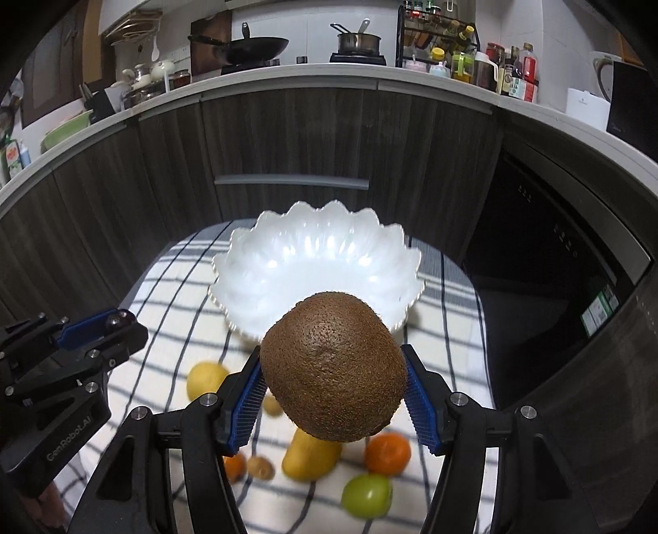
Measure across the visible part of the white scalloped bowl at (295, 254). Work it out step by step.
Real span ≈ 27.8 cm
Edges: (216, 277), (420, 260)
Span in pixels = √((420 - 216)² + (277 - 260)²) = 205 px
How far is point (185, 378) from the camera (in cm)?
26.7
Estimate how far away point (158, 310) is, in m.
0.338
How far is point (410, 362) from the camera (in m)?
0.099
